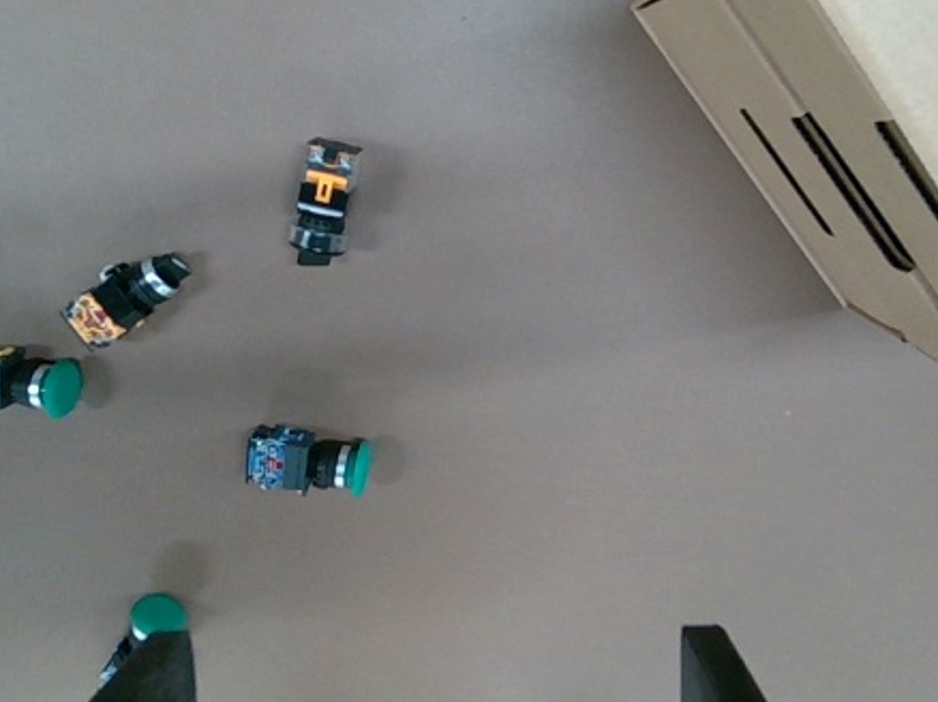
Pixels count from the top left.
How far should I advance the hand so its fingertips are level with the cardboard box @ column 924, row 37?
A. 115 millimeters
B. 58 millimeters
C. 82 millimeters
A.
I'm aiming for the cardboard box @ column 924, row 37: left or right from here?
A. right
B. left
A.
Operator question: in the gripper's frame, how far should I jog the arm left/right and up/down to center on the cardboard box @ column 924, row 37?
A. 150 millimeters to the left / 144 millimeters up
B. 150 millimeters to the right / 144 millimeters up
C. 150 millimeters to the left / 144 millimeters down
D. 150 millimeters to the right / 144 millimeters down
B.
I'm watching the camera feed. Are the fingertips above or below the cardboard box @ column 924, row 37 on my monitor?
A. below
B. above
A.
